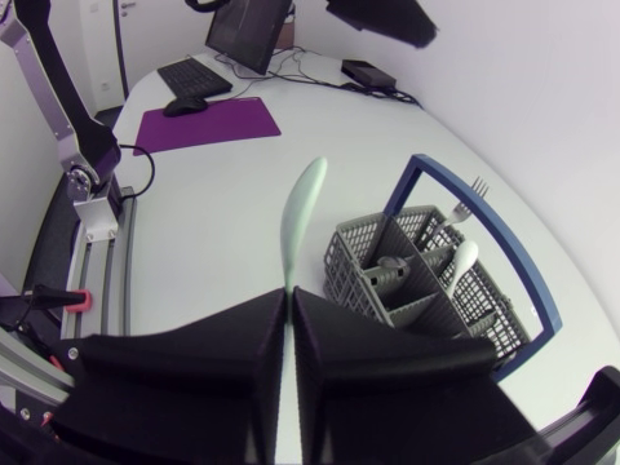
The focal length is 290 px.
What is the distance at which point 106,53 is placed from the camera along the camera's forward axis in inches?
69.22

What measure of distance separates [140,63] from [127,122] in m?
2.019

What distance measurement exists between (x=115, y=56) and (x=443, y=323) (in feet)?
9.534

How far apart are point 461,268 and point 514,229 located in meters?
0.372

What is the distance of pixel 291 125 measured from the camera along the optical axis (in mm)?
698

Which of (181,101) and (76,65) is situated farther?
(76,65)

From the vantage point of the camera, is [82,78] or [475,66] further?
[82,78]

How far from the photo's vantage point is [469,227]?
1.713 ft

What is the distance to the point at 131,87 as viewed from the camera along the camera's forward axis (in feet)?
6.850

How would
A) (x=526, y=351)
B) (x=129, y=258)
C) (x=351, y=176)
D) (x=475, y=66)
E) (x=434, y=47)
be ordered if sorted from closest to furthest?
(x=526, y=351) → (x=129, y=258) → (x=351, y=176) → (x=475, y=66) → (x=434, y=47)

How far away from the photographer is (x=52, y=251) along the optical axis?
1.151 metres

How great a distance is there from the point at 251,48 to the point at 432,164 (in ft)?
2.760

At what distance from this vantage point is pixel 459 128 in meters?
0.807

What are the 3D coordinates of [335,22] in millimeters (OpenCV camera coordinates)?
(156, -1145, 1309)

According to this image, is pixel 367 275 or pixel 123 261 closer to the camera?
pixel 367 275

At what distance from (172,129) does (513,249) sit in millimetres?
721

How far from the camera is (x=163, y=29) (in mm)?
1804

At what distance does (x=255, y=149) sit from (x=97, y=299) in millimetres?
442

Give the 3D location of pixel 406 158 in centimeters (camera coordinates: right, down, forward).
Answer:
(23.2, -17.5, 66.3)

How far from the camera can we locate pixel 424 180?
0.611m

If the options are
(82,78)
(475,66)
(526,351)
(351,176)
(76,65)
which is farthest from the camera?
(82,78)

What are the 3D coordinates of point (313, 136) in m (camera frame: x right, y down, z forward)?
(0.009, -0.228, 0.673)

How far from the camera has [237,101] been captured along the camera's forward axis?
776 millimetres
